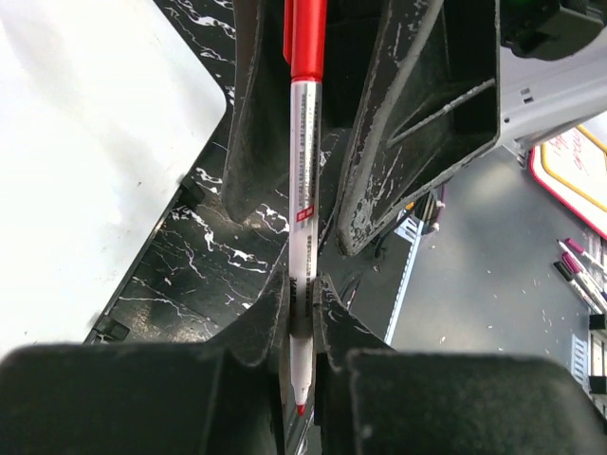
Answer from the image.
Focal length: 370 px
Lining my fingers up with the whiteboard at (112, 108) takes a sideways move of 16 cm to the left.
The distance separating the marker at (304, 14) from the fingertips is 9 cm.
